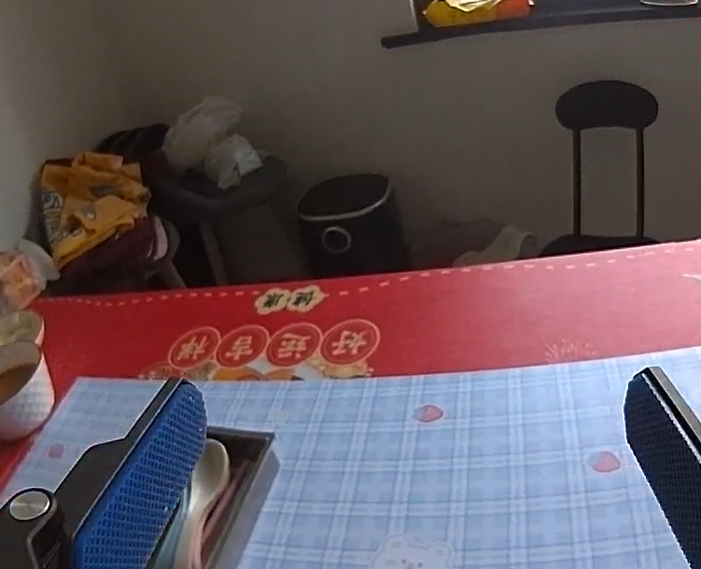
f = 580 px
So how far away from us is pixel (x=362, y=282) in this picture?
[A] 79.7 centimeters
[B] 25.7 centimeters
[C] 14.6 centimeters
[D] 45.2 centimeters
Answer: [A] 79.7 centimeters
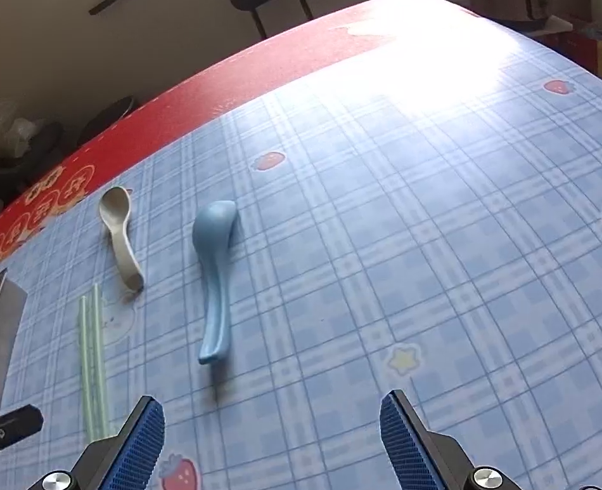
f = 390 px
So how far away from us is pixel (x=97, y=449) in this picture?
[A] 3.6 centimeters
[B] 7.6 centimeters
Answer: [B] 7.6 centimeters
